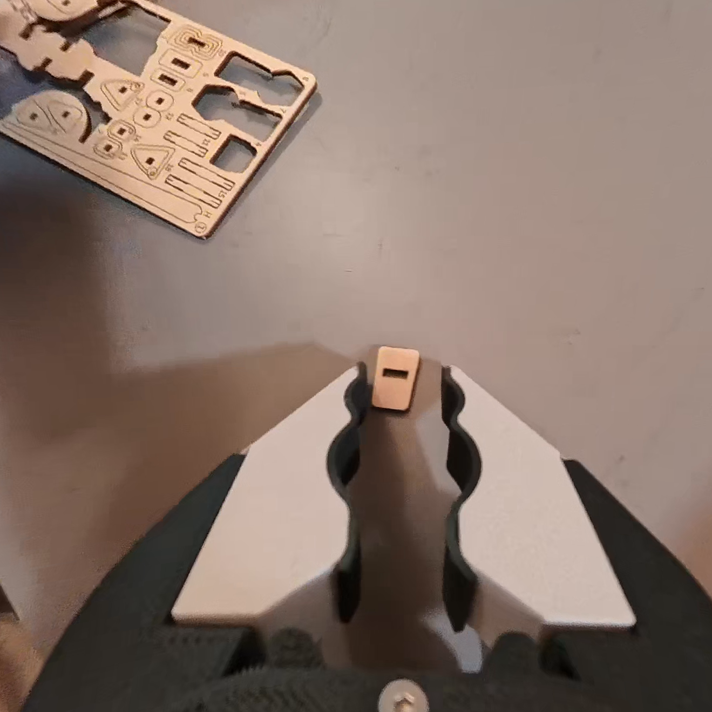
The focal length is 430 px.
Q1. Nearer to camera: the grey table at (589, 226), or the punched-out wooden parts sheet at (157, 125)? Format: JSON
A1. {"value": "grey table"}

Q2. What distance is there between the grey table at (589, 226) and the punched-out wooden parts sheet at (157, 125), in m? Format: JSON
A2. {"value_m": 0.190}

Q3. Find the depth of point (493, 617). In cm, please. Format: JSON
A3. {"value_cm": 6.3}

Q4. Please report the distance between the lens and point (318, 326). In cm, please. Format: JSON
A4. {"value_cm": 17.2}

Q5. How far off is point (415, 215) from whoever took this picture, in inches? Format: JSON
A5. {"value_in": 7.2}

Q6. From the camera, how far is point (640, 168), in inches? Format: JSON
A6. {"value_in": 6.7}

